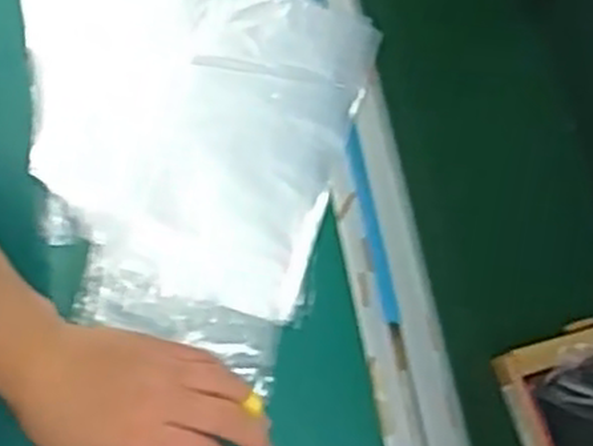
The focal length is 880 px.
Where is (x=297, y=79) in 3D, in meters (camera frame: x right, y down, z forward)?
(0.000, -0.093, 0.571)

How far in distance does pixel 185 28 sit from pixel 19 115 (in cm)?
12.2

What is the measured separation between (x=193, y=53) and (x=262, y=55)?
4.5 centimetres

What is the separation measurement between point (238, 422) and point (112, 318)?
0.317 feet

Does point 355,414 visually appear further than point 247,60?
No

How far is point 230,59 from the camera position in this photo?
1.865 ft

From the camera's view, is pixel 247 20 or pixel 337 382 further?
pixel 247 20

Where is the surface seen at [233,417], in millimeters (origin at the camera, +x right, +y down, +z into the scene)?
(-34, 102, 474)

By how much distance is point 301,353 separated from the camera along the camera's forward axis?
521 millimetres

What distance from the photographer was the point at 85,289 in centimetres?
51.4

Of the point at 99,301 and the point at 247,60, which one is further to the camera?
the point at 247,60

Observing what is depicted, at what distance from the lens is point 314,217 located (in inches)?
21.52

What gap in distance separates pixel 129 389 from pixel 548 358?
0.771 feet

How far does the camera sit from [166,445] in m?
0.46

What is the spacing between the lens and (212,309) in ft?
1.71

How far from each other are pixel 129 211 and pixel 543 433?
0.876 feet

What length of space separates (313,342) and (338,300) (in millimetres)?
30

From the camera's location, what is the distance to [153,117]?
553 millimetres

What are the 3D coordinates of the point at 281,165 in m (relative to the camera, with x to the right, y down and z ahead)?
(-0.010, -0.036, 0.552)

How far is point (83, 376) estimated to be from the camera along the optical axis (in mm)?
459

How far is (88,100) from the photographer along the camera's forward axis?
54.9 cm
